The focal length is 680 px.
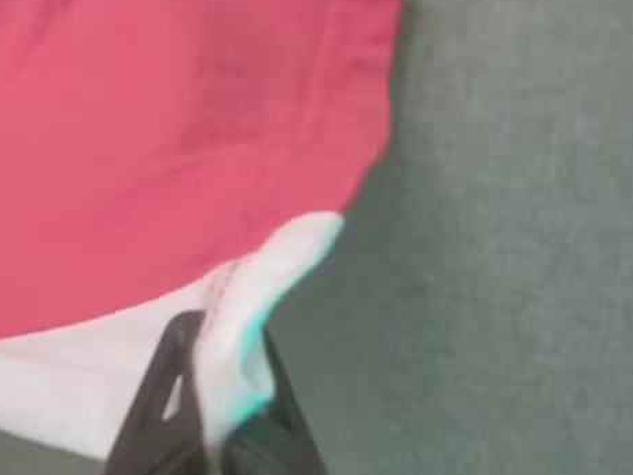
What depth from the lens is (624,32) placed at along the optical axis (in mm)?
179

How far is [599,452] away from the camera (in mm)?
172

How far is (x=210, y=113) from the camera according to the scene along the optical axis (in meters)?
0.190

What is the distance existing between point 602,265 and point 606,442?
4.2 cm

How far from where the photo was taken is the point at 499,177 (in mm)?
184

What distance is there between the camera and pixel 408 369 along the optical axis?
18.7 cm

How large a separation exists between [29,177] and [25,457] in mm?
105

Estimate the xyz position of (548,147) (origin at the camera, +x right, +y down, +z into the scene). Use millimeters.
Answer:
(57, -22, 181)

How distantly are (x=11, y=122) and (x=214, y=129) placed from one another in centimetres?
7.5

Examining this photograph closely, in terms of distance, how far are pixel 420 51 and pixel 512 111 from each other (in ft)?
0.098

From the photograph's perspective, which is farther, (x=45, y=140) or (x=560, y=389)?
(x=45, y=140)

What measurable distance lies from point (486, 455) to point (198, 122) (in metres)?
0.117

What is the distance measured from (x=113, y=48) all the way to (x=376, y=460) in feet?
0.473

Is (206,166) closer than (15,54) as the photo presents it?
Yes

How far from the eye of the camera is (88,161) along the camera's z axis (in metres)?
0.199

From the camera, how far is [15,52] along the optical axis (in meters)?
0.221

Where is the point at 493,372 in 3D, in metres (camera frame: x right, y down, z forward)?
(0.044, 0.035, 0.180)

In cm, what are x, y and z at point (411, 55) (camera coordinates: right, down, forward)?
(2.5, -5.0, 19.5)

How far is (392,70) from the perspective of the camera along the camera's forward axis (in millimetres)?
196

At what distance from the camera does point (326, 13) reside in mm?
196

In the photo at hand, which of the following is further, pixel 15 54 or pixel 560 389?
pixel 15 54
